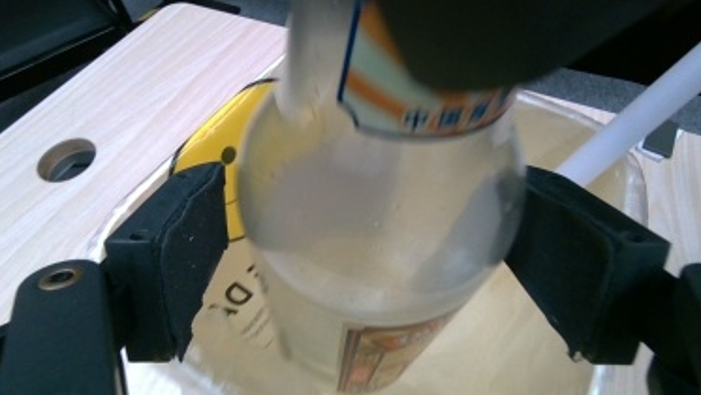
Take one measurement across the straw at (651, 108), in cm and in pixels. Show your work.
Physical size ≈ 1.2 cm
Endpoints: (640, 95), (662, 121)
Size in the image = √((662 − 640)² + (121 − 95)²) = 34 px
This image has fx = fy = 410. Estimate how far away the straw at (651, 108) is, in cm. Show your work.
Distance = focal length × physical size ÷ size in the image = 410 × 1.2 ÷ 34 = 14.5 cm
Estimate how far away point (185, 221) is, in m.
0.08
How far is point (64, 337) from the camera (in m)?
0.05
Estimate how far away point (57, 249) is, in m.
0.30
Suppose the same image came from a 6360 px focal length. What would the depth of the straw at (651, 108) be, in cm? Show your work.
Distance = focal length × physical size ÷ size in the image = 6360 × 1.2 ÷ 34 = 224.5 cm
